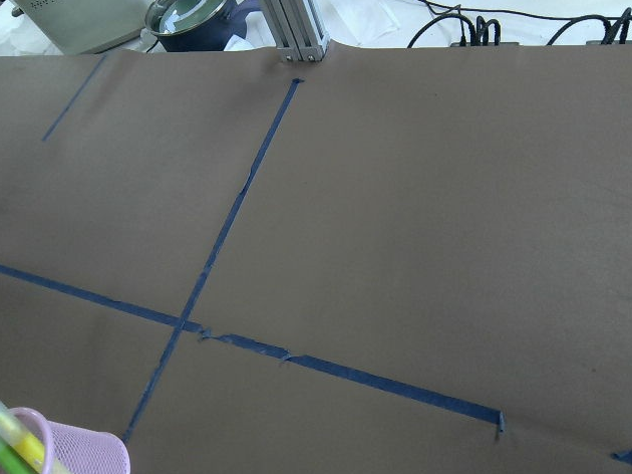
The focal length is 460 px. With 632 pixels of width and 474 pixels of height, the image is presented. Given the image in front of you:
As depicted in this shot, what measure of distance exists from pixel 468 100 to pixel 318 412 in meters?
0.358

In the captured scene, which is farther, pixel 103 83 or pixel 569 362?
pixel 103 83

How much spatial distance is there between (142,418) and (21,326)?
220 mm

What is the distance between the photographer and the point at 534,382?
1.148ft

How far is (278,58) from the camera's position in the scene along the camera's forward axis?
646 mm

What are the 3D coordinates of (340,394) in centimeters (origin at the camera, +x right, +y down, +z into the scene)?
(2.1, 13.2, 38.9)

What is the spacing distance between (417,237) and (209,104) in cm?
36.7

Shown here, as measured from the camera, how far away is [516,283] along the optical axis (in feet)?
1.285

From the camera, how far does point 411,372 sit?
0.381 metres

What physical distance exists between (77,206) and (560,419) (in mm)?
596

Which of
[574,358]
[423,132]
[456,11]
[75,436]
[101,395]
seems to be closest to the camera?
[574,358]

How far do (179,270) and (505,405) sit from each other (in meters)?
0.346

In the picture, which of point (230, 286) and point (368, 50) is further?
point (368, 50)

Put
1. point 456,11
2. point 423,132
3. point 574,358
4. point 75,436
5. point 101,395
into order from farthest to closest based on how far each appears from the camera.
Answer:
point 456,11, point 423,132, point 101,395, point 75,436, point 574,358

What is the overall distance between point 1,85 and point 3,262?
0.448 metres

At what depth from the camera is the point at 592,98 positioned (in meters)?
0.460

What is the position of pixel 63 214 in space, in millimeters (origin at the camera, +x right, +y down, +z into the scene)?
(-338, -30, 621)

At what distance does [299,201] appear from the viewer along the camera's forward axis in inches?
20.00

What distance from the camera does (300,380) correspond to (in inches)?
15.98

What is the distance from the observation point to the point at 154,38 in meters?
0.895

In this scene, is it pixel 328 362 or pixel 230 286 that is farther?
pixel 230 286

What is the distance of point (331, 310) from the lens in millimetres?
430

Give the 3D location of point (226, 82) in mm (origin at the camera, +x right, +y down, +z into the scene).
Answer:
(-127, -218, 657)
